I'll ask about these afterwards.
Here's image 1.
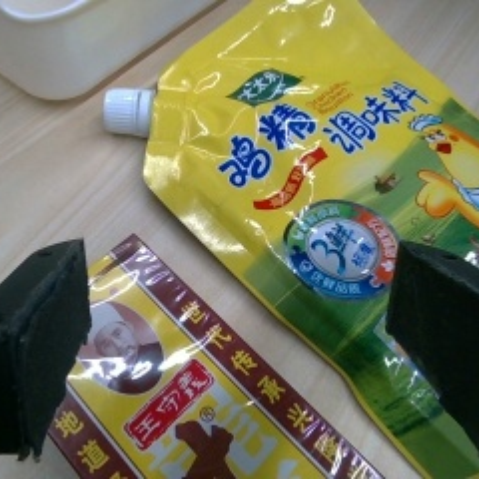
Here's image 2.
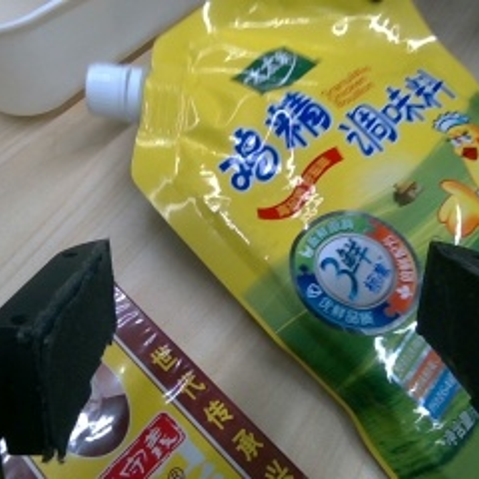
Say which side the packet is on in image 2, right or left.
left

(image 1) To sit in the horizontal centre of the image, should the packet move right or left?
left

